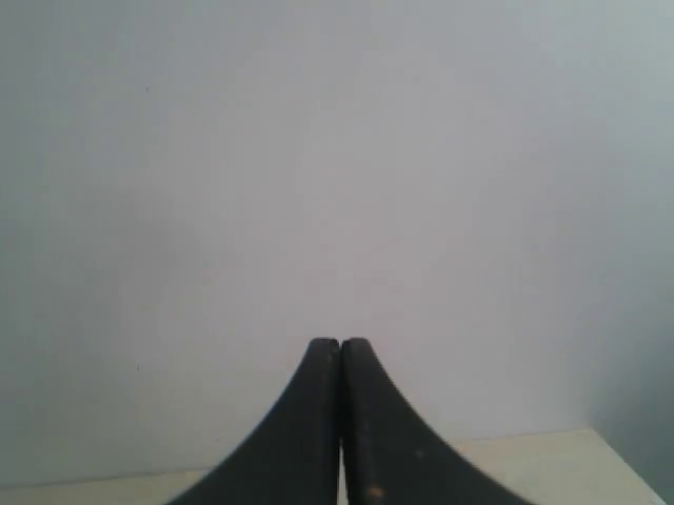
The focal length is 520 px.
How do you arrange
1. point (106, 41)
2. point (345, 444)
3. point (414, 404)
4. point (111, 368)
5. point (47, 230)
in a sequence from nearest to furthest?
point (345, 444)
point (106, 41)
point (47, 230)
point (111, 368)
point (414, 404)

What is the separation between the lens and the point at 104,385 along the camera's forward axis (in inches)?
27.35

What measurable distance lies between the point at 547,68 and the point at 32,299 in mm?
681

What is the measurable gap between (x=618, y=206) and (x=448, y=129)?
0.804 feet

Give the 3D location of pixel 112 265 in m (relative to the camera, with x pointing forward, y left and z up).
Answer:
(0.643, 0.274, -0.042)

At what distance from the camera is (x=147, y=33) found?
1.862ft

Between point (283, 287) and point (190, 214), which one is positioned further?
point (283, 287)

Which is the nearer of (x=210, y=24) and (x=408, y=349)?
(x=210, y=24)

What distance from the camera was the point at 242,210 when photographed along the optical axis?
63.1 centimetres

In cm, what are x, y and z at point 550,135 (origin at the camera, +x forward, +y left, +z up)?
(63.0, -26.0, 11.6)

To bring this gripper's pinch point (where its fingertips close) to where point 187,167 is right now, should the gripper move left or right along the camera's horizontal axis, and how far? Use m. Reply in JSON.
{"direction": "left", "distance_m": 0.174}

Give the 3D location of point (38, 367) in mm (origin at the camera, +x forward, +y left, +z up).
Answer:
(680, 385, -177)

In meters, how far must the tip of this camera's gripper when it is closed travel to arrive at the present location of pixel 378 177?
0.522

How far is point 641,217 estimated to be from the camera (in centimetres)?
66.9

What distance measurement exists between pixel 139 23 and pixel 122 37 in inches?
0.94

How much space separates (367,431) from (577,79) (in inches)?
25.18

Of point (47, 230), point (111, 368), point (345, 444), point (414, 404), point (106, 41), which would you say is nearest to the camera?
point (345, 444)

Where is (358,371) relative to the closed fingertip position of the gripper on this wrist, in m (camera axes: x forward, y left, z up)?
(-0.023, -0.003, 0.007)

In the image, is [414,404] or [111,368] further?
[414,404]

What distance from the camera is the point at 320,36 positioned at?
581mm

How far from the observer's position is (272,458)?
0.233 feet

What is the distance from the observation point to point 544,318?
2.315ft

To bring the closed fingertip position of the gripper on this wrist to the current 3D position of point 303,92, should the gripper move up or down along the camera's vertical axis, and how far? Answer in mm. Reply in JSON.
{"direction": "up", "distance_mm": 194}

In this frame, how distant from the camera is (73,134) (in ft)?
1.944

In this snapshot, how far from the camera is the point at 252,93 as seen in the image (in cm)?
59.2

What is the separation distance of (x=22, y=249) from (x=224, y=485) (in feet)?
2.201

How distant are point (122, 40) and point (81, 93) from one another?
0.245ft
